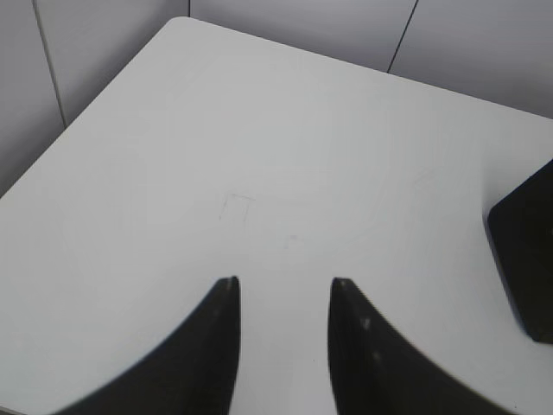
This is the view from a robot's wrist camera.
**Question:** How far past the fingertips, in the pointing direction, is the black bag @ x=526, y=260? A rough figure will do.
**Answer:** 25 cm from the fingertips.

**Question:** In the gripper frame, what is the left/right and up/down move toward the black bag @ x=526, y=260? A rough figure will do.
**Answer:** It's 22 cm right and 12 cm down in the gripper's frame.

